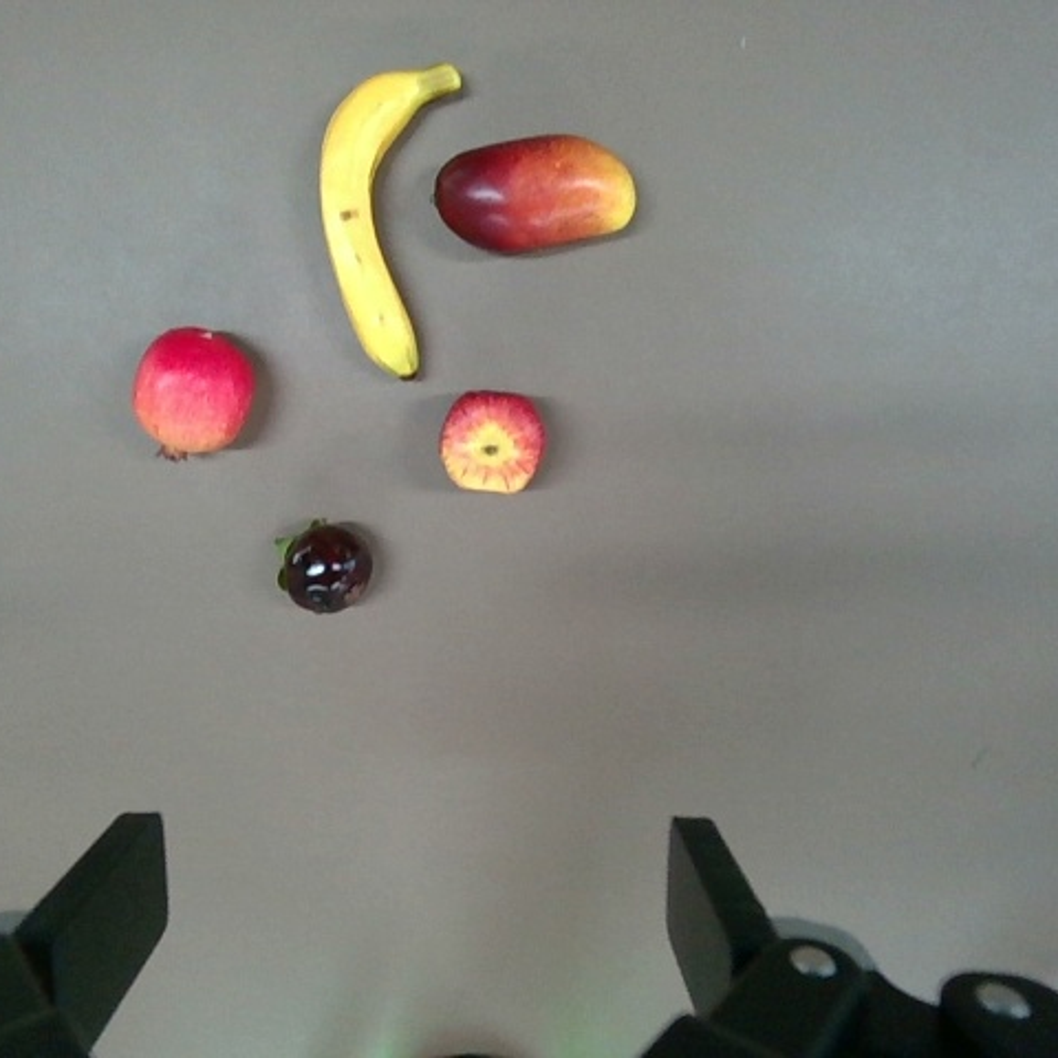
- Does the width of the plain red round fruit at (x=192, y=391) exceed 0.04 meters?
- yes
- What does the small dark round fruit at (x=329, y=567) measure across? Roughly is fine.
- 6 centimeters
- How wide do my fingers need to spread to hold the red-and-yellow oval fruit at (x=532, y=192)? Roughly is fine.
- 6 centimeters
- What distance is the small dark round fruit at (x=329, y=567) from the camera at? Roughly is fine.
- 57 centimeters
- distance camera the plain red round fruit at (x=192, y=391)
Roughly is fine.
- 53 centimeters
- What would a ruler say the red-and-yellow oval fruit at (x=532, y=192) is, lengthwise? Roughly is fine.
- 12 centimeters
